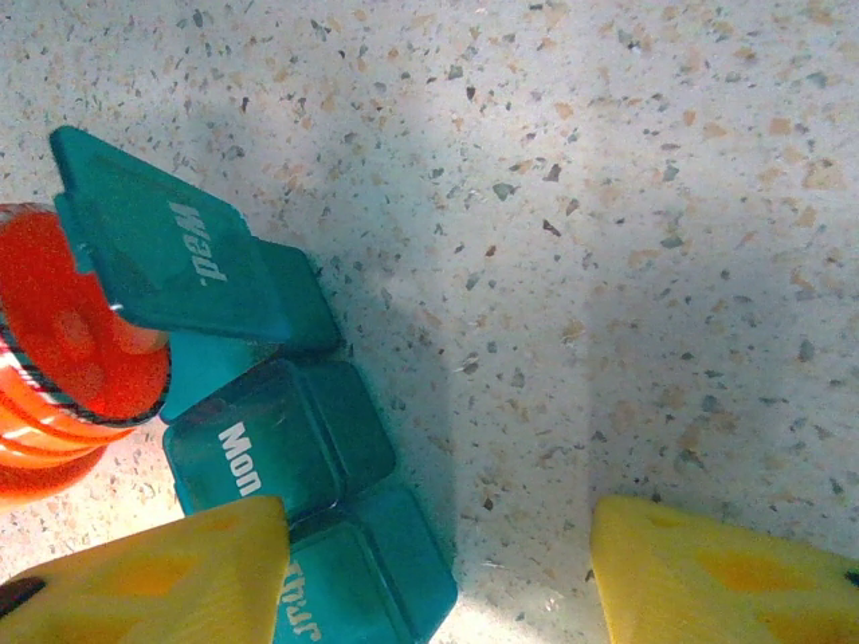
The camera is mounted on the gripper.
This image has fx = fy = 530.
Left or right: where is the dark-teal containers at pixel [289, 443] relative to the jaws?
Left.
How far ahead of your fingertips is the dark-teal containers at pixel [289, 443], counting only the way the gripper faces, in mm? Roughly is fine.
8 millimeters.
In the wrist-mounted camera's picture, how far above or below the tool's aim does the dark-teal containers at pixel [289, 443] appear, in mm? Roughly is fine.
11 millimeters up.
